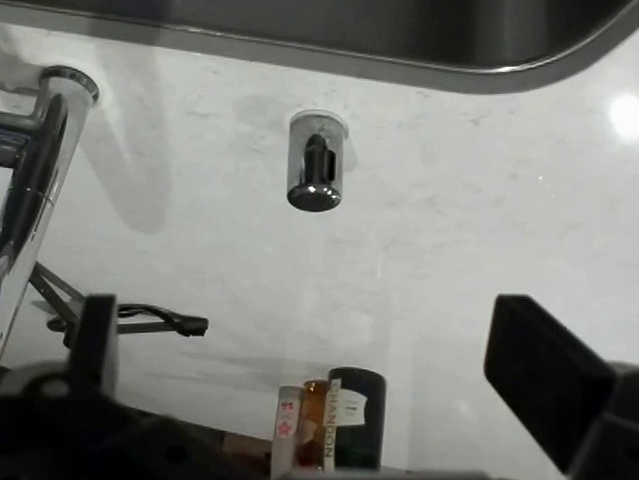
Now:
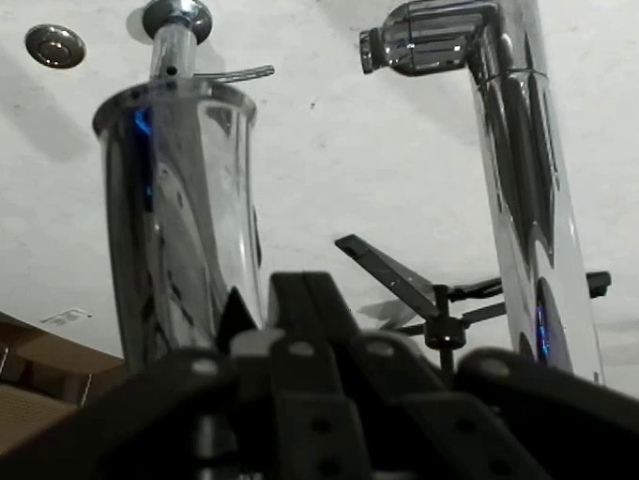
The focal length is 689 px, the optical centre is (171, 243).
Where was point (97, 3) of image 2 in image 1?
out of view
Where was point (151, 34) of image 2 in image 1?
out of view
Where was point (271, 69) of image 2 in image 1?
out of view
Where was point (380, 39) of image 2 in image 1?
out of view
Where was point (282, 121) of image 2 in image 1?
out of view
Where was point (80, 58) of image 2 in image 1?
out of view
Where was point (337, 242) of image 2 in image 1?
hidden
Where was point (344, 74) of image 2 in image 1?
out of view
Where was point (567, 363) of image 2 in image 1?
out of view
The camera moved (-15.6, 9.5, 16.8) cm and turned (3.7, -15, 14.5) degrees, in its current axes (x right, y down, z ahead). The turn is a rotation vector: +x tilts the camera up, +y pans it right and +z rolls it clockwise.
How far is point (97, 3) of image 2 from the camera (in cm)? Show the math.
Same point in image 1: out of view, so can't triangulate
Estimated depth ≈ 50.0 cm
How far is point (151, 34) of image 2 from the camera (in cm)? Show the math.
Same point in image 1: out of view, so can't triangulate
Estimated depth ≈ 51.6 cm
